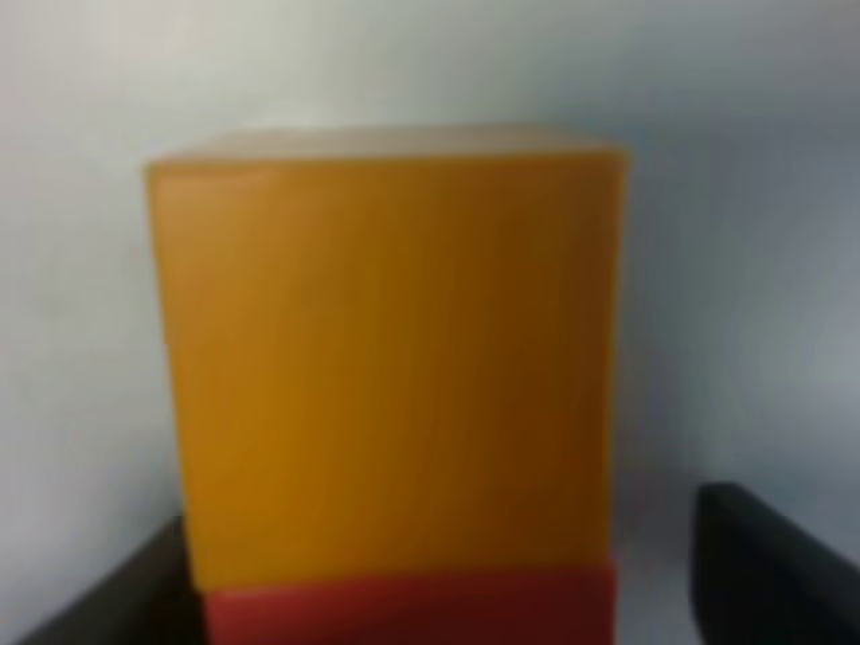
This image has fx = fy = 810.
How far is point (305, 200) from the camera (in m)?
0.068
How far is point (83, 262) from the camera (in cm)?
10.0
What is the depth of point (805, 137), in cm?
10.6
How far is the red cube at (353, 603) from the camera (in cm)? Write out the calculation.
True size ≈ 4.2 cm
Edges: (203, 603), (612, 603)
Size in the image = 612 - 203 = 409 px
Distance = focal length × true size / size in the image = 810 × 4.2 / 409 = 8.3 cm
